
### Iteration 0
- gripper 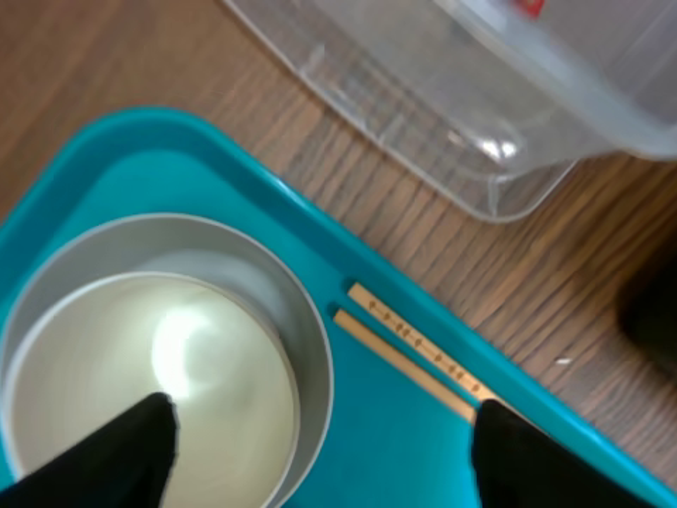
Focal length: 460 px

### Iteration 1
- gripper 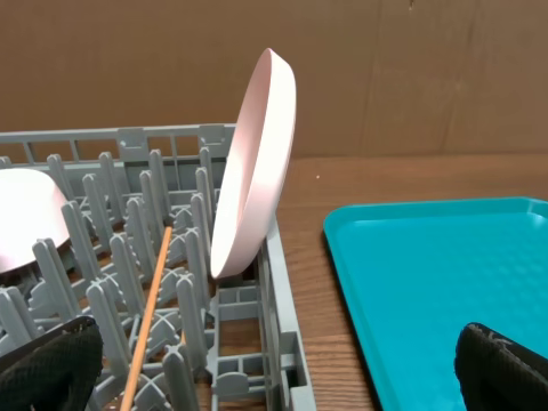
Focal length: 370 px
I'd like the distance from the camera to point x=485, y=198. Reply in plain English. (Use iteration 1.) The depth at point x=485, y=198 is 49.3 centimetres.
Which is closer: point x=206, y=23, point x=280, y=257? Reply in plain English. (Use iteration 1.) Weighing point x=206, y=23 against point x=280, y=257 for camera distance, the nearer is point x=280, y=257.
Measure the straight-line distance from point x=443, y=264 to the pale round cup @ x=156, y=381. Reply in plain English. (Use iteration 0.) A string stretched from point x=443, y=264 to the pale round cup @ x=156, y=381 would measure 14.1 centimetres.
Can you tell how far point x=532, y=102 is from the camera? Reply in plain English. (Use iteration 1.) The range from the camera to point x=532, y=102 is 58.8 centimetres.
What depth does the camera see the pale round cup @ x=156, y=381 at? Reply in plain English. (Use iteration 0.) The depth at the pale round cup @ x=156, y=381 is 20.4 centimetres.
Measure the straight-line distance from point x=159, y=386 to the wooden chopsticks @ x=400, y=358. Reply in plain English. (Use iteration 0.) The vector from point x=159, y=386 to the wooden chopsticks @ x=400, y=358 has a length of 11.0 centimetres.
